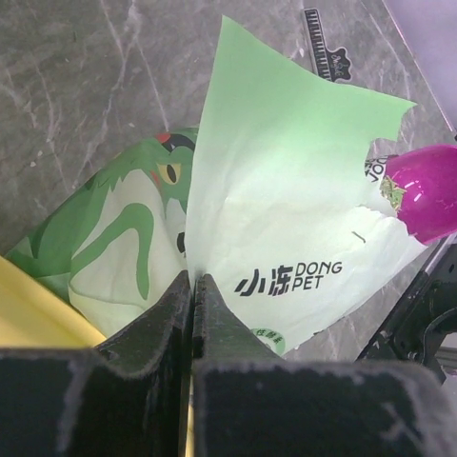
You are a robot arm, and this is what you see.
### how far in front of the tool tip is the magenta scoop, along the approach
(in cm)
11.1

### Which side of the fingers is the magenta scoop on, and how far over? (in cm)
right: 15.5

